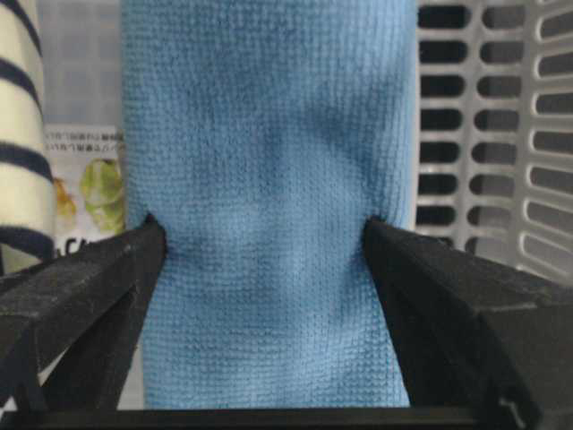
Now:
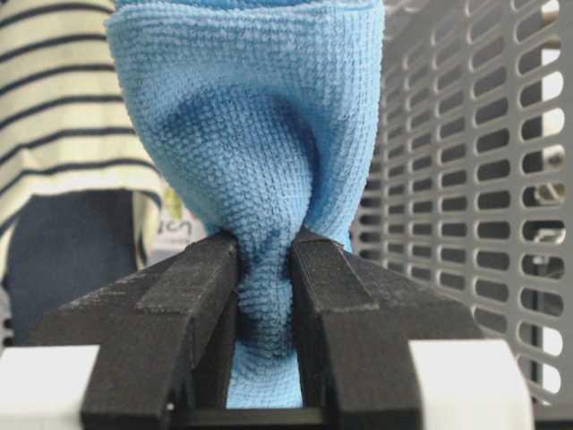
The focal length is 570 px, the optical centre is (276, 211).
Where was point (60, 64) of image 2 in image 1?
out of view
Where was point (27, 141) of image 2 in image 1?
out of view
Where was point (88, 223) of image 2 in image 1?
out of view
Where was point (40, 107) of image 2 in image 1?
out of view
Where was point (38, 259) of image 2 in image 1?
out of view
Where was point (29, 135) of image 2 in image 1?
out of view
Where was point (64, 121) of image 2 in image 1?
out of view
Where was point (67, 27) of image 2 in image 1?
out of view
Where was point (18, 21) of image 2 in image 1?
out of view
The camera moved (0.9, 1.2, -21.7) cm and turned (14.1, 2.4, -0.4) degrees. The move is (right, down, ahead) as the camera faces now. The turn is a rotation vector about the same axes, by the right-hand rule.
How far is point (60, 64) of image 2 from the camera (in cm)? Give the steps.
Same point in image 1: out of view, so can't triangulate
Estimated depth: about 33.3 cm
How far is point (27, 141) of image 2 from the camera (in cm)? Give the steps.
Same point in image 1: out of view, so can't triangulate
Estimated depth: about 33.6 cm
